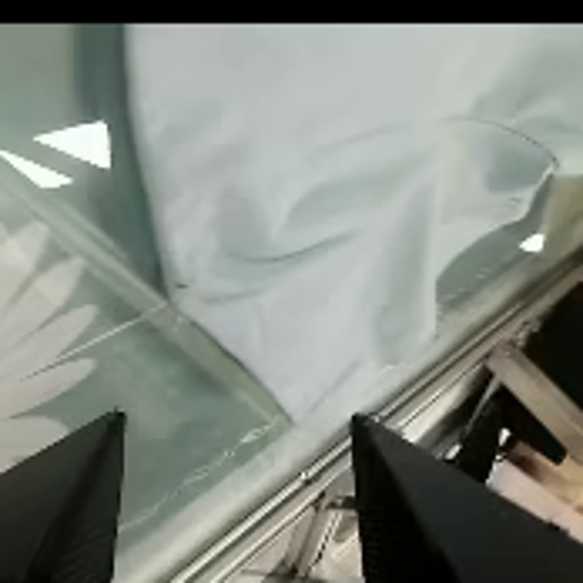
range offset point 577,423 behind point 192,206: 30.7 cm
range offset point 480,467 behind point 252,226: 40.3 cm
range offset point 454,236 behind point 95,360: 17.2 cm
point 85,289 z-depth: 22.2 cm
estimated 3D distance, point 454,236 to point 95,360: 22.8 cm
range point 252,226 to point 192,206: 3.6 cm
point 85,289–point 577,423 distance: 42.0 cm
